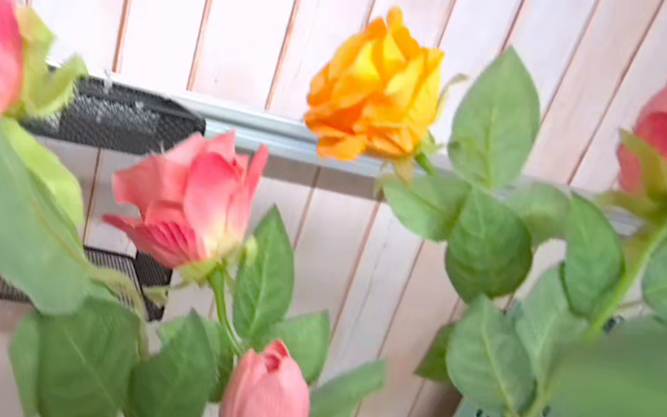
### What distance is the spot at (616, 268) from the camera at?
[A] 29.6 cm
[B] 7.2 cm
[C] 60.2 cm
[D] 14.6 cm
[A]

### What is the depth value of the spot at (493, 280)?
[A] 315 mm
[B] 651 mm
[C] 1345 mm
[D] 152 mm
[A]

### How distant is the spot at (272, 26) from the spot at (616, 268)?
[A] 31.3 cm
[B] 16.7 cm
[A]

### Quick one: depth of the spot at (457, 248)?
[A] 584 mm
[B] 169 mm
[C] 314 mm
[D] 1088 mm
[C]

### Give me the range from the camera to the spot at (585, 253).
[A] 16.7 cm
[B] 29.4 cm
[B]

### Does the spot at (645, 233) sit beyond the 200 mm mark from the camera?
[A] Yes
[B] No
[A]

